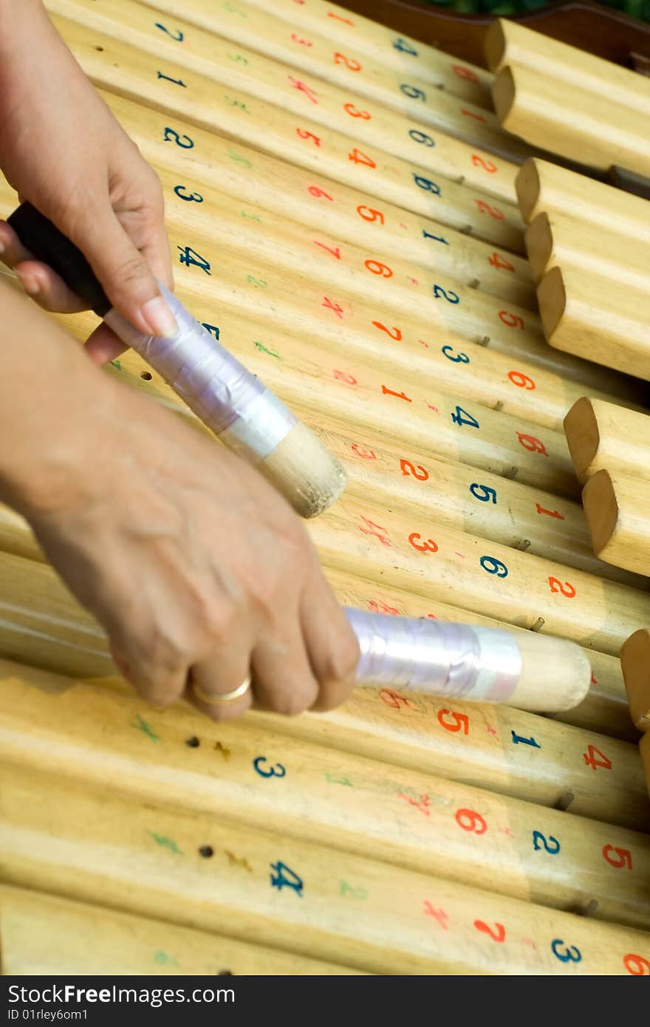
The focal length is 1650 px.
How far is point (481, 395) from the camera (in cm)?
66.2
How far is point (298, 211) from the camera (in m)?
0.68
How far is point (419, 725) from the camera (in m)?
0.55
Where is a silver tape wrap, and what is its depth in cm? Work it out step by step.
Location: (210, 382)
Edges: (110, 310), (278, 442)
Size in pixels = sqrt((278 - 110)^2 + (442 - 310)^2) = 214 px
Physical size ≈ 7.0 cm
Distance from the camera = focal length * physical size / size in pixels = 1650 * 7.0 / 214 = 54.0 cm
